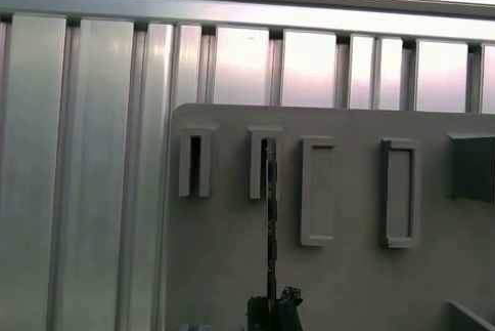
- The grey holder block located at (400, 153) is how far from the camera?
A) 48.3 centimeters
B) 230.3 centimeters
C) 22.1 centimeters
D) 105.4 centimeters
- C
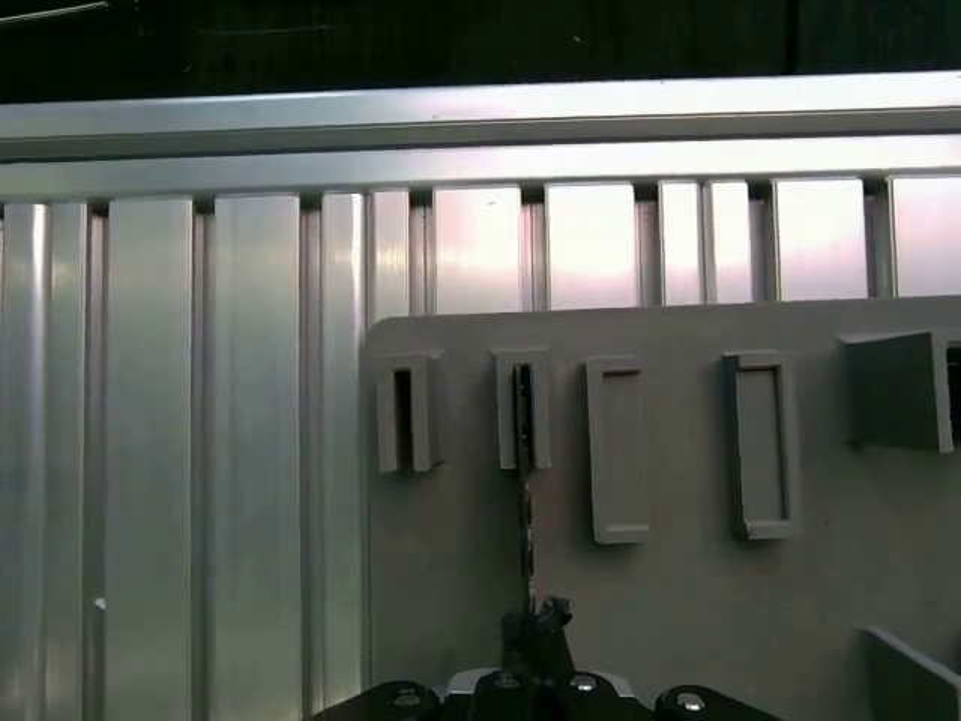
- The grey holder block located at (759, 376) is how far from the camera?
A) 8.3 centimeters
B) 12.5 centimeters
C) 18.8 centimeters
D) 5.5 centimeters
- C
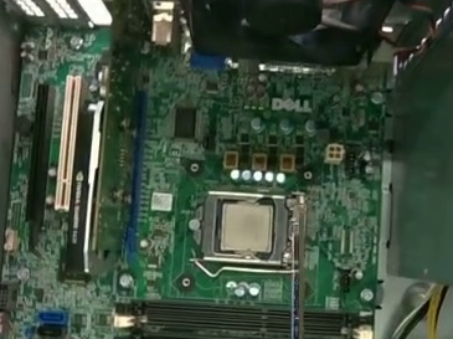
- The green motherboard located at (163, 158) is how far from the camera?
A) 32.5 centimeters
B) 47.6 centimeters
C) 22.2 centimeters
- A
